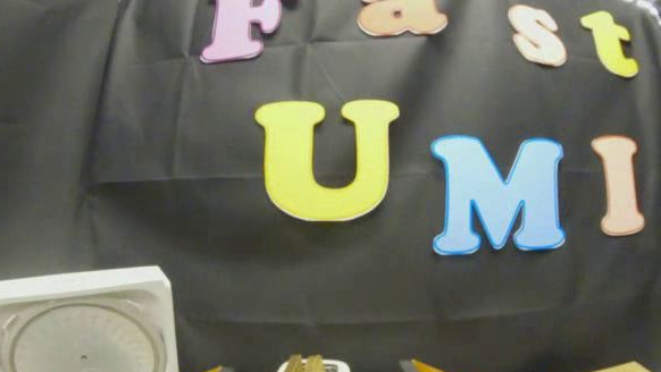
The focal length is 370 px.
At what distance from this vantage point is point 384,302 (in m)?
0.879

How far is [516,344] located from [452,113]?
2.398ft

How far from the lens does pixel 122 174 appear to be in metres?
0.921

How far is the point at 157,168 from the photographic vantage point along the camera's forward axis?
0.926 metres

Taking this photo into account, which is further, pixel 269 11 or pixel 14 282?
pixel 269 11

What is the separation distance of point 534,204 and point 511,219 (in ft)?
0.265

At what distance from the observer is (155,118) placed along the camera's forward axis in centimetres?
94.5

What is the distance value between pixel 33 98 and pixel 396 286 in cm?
113.6

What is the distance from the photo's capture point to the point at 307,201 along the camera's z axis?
90.8cm

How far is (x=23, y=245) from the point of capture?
65.2cm

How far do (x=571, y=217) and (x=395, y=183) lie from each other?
0.503 metres

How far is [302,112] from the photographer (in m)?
0.929

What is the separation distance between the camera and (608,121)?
2.701 ft

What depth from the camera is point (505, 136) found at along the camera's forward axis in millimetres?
877

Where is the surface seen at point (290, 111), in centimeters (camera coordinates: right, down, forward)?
(-10.4, -22.3, 93.0)

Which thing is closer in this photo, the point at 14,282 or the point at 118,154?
the point at 14,282

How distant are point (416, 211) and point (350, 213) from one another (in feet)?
0.546

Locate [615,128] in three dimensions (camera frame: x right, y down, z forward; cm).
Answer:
(84.2, -21.5, 81.8)

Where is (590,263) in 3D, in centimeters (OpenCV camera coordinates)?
(72.0, 22.3, 79.0)

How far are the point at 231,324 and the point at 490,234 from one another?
29.37 inches

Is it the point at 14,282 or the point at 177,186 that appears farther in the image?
the point at 177,186
